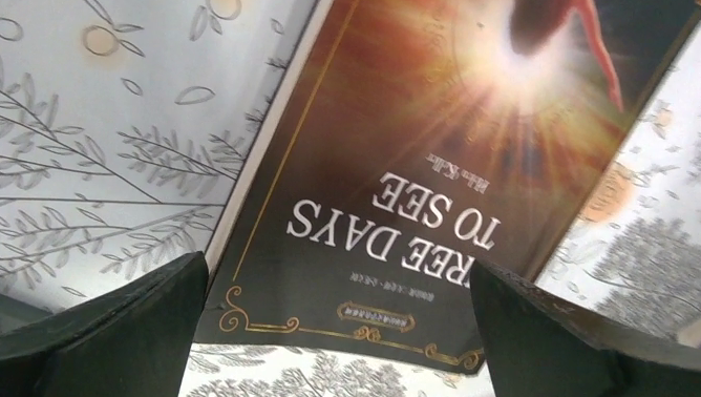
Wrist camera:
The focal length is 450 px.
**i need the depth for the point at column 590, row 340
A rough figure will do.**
roughly 0.08 m

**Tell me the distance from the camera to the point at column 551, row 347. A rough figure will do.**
roughly 0.09 m

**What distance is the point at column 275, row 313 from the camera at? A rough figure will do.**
roughly 0.17 m

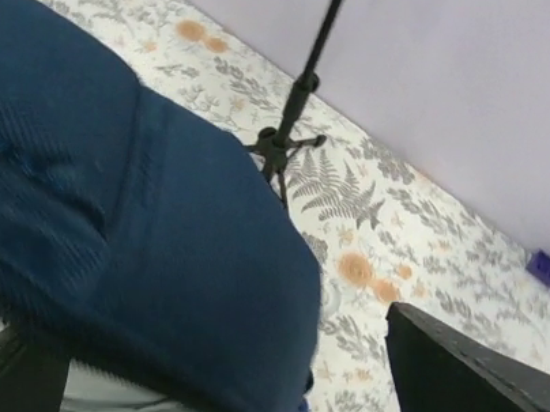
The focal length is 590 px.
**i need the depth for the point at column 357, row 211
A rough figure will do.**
roughly 0.70 m

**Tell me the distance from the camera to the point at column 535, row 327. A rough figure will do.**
roughly 0.68 m

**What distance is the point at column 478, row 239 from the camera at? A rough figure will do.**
roughly 0.72 m

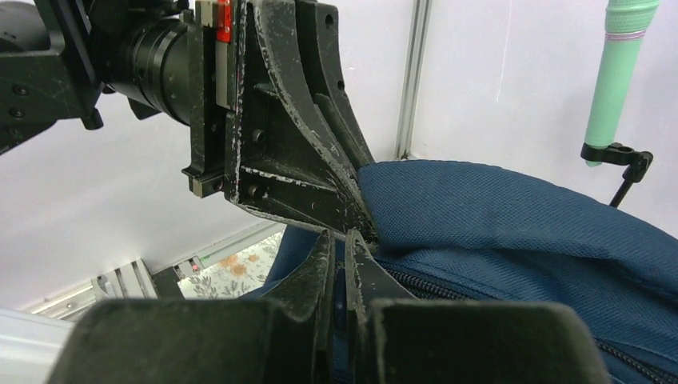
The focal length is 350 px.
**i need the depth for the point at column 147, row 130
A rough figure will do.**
roughly 0.57 m

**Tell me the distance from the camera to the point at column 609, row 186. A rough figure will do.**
roughly 0.64 m

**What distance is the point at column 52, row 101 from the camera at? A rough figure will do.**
roughly 0.18 m

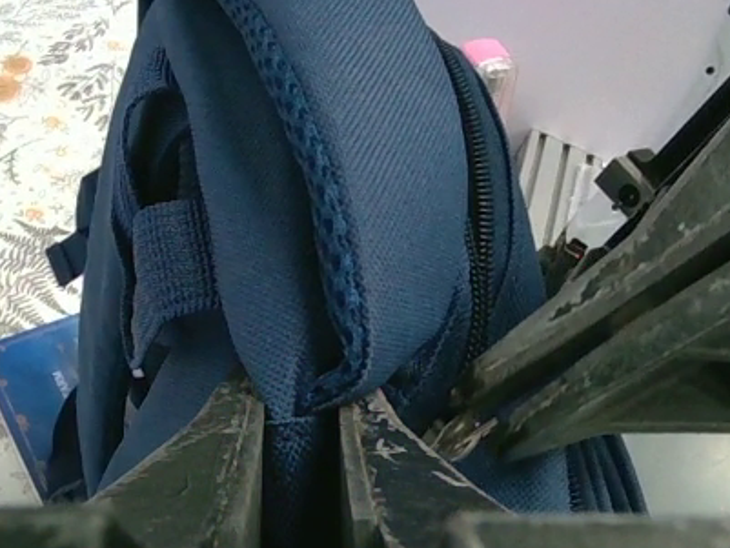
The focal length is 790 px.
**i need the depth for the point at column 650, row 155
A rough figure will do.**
roughly 0.20 m

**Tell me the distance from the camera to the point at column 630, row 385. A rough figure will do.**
roughly 0.15 m

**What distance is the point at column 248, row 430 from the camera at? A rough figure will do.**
roughly 0.10 m

